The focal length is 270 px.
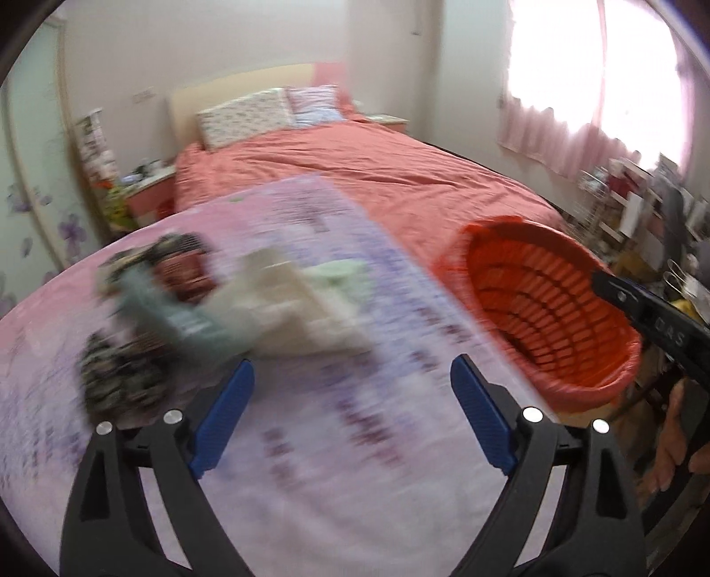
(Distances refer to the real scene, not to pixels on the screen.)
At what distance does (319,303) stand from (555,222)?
46.37 inches

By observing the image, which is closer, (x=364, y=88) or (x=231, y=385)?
(x=231, y=385)

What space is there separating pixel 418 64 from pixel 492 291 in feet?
9.607

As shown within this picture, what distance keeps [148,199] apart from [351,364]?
1947mm

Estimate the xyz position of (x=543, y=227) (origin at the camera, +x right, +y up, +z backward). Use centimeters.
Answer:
(27.2, 8.9, -31.7)

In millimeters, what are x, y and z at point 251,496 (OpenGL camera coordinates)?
(-58, -118, -114)

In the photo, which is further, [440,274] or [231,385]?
[440,274]

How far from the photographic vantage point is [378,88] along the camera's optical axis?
2.103 m

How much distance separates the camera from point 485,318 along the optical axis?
218mm

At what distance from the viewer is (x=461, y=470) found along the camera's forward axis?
12.6 centimetres

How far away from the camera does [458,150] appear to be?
2.478 metres

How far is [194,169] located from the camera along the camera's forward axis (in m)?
1.223

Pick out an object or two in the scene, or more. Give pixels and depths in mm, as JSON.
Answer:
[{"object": "table", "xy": [355, 422], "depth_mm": 150}, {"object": "grey-green wrapper", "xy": [178, 311], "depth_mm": 136}, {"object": "bedside stand", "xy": [147, 195], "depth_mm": 1361}]

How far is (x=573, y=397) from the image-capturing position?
6.25 inches

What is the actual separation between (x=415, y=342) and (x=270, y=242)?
0.185 m

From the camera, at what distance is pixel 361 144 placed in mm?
1399

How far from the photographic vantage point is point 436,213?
2.606 ft

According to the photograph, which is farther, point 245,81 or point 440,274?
point 245,81
